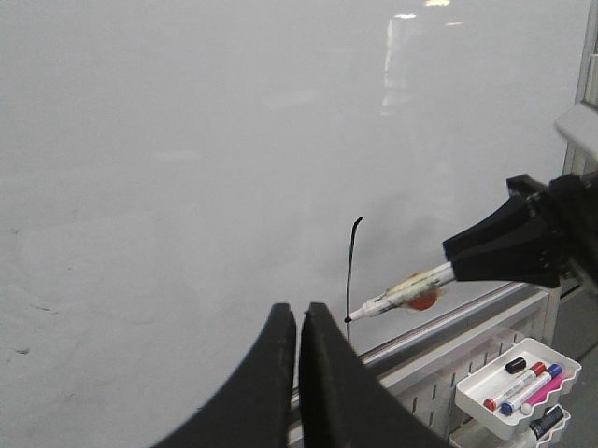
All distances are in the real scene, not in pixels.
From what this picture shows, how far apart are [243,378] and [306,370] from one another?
1.9cm

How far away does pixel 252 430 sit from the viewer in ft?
0.208

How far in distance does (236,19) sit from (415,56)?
188 mm

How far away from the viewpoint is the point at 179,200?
1.020 feet

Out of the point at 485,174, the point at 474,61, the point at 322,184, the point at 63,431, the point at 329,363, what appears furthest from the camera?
the point at 485,174

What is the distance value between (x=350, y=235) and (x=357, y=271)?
40 millimetres

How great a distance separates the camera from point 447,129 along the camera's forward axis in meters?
0.477

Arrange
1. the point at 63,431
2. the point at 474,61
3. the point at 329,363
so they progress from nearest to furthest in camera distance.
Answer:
the point at 329,363
the point at 63,431
the point at 474,61

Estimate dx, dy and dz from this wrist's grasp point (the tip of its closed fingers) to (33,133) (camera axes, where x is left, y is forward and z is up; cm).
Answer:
(14.3, 13.4, 7.2)

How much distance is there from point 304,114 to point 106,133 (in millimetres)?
148

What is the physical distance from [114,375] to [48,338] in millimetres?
53

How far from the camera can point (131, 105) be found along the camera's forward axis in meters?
0.278

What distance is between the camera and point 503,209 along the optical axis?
0.344m

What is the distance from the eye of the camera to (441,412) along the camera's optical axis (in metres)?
0.618

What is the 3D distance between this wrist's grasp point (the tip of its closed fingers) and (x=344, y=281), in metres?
0.320

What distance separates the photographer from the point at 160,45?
0.922 ft

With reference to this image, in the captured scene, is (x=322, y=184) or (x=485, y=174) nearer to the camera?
(x=322, y=184)

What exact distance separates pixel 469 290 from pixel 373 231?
228 millimetres

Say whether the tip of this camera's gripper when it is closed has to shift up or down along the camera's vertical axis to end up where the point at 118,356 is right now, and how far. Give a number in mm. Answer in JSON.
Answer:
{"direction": "down", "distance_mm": 67}

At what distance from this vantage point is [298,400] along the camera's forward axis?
0.337ft

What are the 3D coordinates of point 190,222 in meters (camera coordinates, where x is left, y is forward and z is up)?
(0.076, 0.319, -0.012)

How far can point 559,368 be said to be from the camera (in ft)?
2.256

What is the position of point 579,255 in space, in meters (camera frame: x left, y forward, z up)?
(-0.183, 0.304, -0.033)

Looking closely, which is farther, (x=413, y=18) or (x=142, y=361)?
(x=413, y=18)

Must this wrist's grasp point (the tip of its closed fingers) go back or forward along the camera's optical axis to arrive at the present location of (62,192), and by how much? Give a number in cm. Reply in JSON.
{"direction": "forward", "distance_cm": 15.0}

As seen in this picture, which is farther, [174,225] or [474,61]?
[474,61]

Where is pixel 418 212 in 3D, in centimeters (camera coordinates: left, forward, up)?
(-12.3, 47.7, -0.7)
